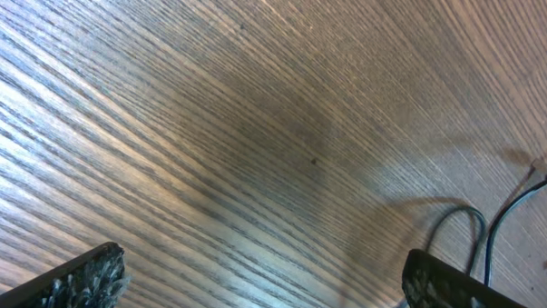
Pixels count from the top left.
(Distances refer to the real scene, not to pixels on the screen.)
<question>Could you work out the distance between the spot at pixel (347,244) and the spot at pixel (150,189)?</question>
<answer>about 111 millimeters</answer>
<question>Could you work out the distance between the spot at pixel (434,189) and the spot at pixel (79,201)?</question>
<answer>about 184 millimeters</answer>
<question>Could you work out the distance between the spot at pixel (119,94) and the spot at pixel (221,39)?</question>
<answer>about 44 millimeters</answer>
